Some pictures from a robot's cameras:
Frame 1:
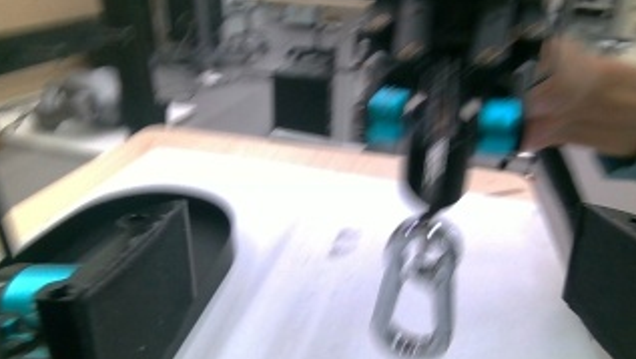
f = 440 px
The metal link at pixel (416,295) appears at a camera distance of 1.2 feet.
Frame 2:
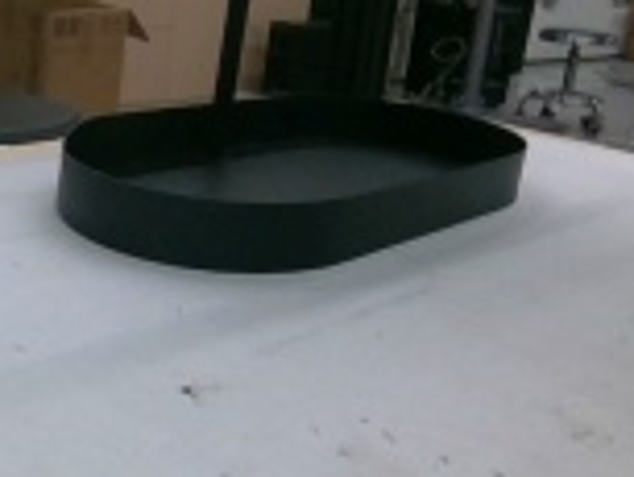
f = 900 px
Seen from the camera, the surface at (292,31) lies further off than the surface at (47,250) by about 10.1 feet.
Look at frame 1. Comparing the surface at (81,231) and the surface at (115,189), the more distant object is the surface at (115,189).
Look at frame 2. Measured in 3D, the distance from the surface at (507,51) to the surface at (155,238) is 12.7 feet.
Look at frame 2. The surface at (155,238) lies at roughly 1.2 feet from the camera.
